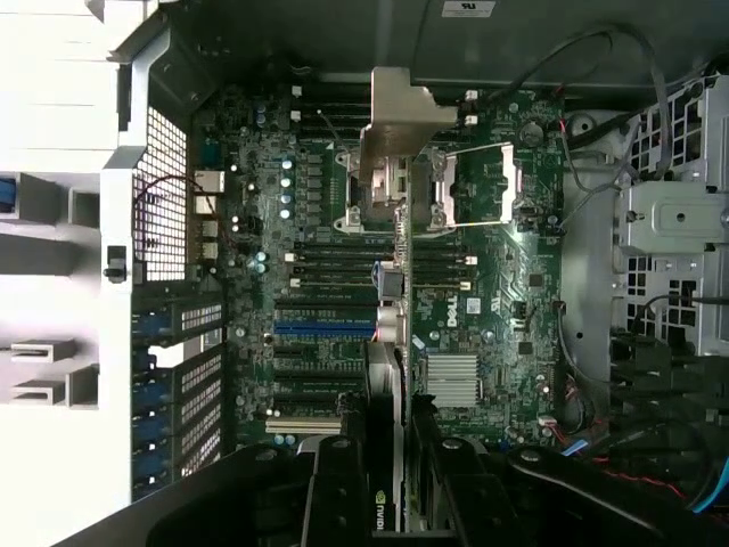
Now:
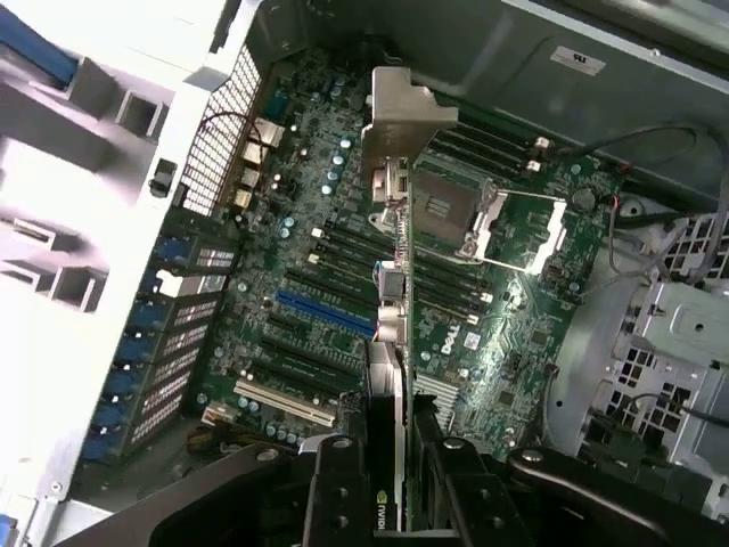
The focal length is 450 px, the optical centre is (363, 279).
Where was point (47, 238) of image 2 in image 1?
[46, 352]
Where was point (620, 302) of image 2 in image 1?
[603, 217]
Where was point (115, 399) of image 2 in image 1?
[152, 480]
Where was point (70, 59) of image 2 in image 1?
[6, 181]
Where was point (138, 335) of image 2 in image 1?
[151, 414]
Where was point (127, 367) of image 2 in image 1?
[152, 447]
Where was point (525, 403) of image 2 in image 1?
[546, 347]
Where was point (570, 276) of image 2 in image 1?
[544, 211]
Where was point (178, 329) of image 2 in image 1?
[189, 395]
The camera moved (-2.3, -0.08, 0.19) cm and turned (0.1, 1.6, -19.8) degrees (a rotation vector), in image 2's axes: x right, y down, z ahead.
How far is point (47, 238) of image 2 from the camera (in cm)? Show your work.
Match in image 1: (46, 352)
Lens distortion: small
With the camera's turn undone = (46, 352) rotated by (-0.1, -1.6, 19.8) degrees = (21, 238)
Parallax in x = 21 - 47 = -26 px
Pixels from centre = 21 - 363 = -342 px
Depth = (focal length * move right - pixels from centre * move ahead) / parallax = (450 * (-2.3) - (-342) * 0.19) / (-26) = (-1035 - (-64.98)) / (-26) = -970.02 / (-26) = 37.3 cm
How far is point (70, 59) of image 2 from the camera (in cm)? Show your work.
Match in image 1: (6, 181)
Lens distortion: small
With the camera's turn undone = (6, 181) rotated by (-0.1, -1.6, 19.8) degrees = (41, 60)
Parallax in x = 41 - 70 = -29 px
Pixels from centre = 41 - 363 = -322 px
Depth = (focal length * move right - pixels from centre * move ahead) / parallax = (450 * (-2.3) - (-322) * 0.19) / (-29) = (-1035 - (-61.18)) / (-29) = -973.82 / (-29) = 33.6 cm
